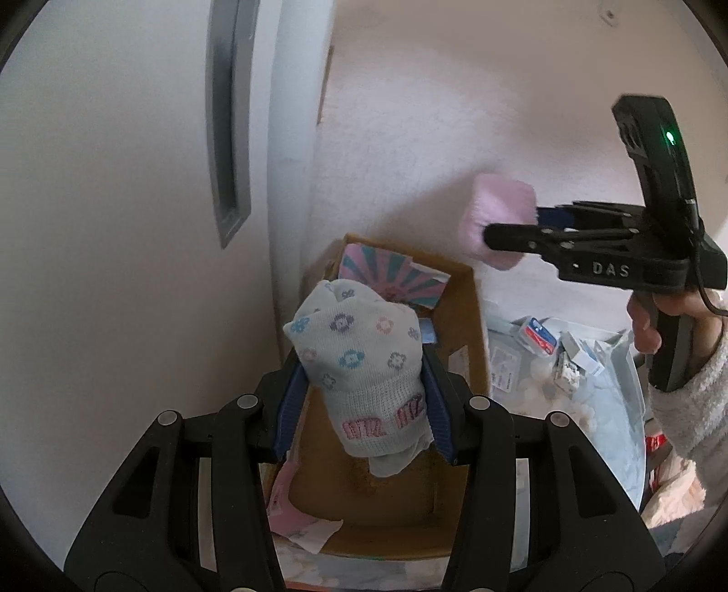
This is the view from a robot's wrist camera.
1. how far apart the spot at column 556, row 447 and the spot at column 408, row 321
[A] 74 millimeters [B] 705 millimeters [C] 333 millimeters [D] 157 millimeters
A
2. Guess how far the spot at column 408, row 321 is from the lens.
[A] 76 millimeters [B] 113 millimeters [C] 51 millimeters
B
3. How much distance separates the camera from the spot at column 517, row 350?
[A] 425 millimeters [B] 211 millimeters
A
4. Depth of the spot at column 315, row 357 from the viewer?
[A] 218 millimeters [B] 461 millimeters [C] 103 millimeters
C
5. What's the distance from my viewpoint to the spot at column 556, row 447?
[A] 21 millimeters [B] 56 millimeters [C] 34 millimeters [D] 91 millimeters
B
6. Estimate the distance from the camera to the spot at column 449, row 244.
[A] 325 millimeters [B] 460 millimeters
A
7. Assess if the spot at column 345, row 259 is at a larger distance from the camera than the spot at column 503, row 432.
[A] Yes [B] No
A
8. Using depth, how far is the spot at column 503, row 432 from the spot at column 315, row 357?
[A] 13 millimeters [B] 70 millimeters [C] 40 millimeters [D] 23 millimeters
B
